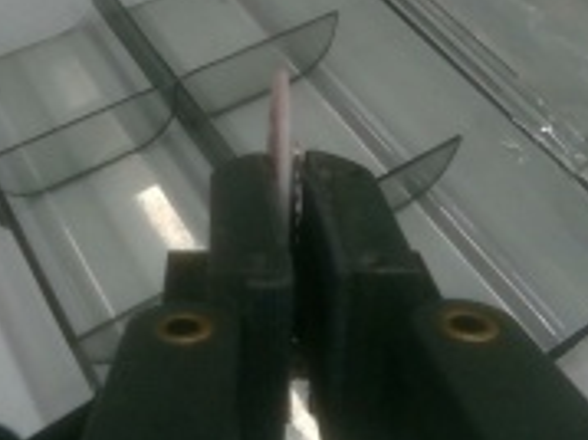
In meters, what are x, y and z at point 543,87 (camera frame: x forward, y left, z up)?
(0.253, -0.085, 0.046)

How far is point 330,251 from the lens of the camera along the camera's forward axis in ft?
0.264

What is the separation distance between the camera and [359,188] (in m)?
0.093

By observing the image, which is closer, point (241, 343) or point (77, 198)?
point (241, 343)

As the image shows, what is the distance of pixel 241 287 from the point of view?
2.97 inches

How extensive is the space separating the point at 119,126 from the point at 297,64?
0.066 m

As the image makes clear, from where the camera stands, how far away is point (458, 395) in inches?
2.49

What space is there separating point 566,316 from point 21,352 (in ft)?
0.487

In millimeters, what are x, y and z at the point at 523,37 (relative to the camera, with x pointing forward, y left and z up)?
(266, -83, 67)

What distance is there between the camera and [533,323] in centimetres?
20.7

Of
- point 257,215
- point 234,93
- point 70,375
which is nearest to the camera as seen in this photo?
point 257,215

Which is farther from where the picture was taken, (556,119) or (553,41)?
(553,41)

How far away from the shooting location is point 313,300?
8.6 cm

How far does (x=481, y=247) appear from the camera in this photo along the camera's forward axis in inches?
8.55

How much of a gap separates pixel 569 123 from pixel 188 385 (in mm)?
153

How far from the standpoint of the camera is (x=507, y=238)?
21.6cm

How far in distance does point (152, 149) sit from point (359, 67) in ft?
0.243
